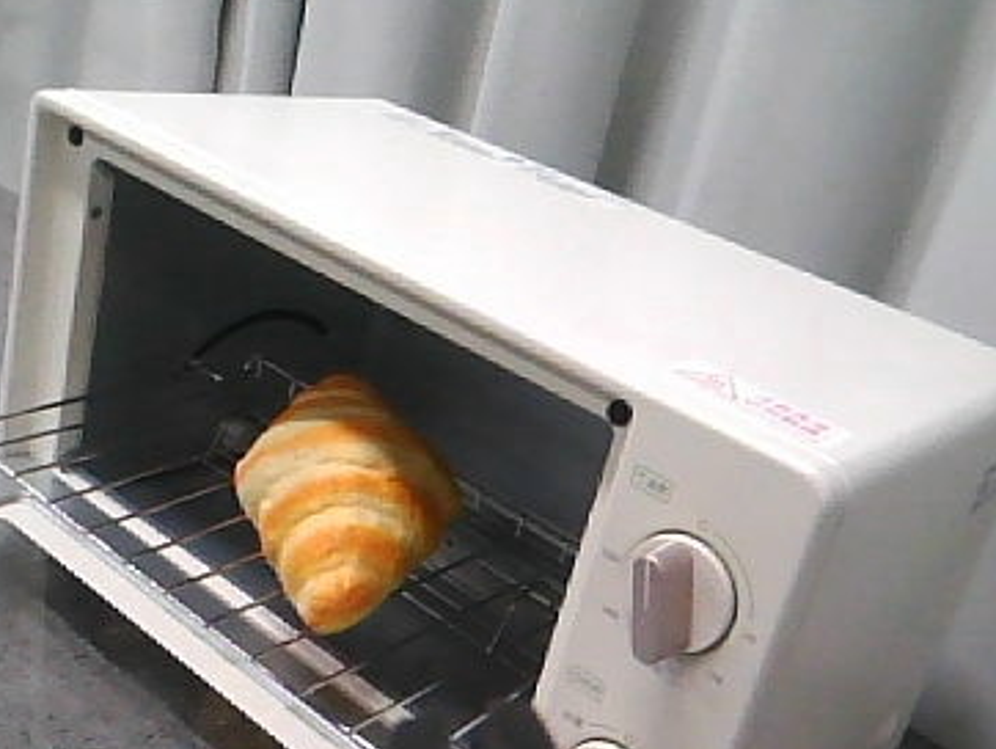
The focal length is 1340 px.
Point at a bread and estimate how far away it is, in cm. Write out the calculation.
Location: (350, 499)
Edge pixels: (274, 563), (408, 429)
Size in the image = √((408 - 274)² + (563 - 429)²) = 190 px
True size ≈ 7.3 cm
Distance = focal length × true size / size in the image = 1340 × 7.3 / 190 = 51.5 cm
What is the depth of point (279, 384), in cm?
67.5
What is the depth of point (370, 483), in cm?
48.3
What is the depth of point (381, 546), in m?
0.472
